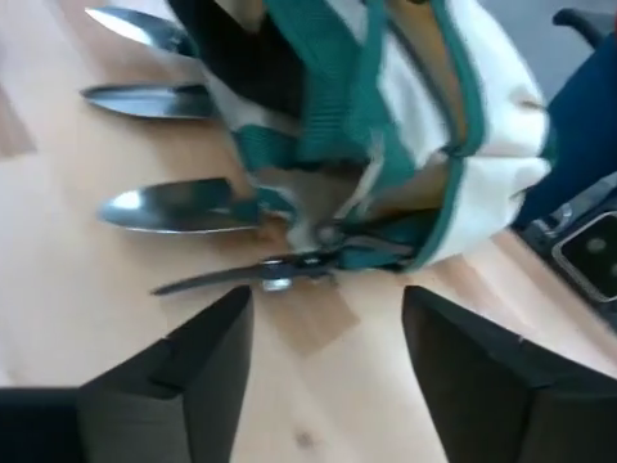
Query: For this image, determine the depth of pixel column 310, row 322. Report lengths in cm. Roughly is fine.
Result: Roughly 19 centimetres.
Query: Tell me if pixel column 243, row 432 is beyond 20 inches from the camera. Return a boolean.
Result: false
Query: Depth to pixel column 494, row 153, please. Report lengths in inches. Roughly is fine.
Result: It's 6 inches away.
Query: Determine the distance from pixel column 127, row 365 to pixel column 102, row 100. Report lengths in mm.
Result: About 206 millimetres, straight-line.
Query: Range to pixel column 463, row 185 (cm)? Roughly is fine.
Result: The depth is 16 centimetres.
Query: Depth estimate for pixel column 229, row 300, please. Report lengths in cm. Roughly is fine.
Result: 10 centimetres.
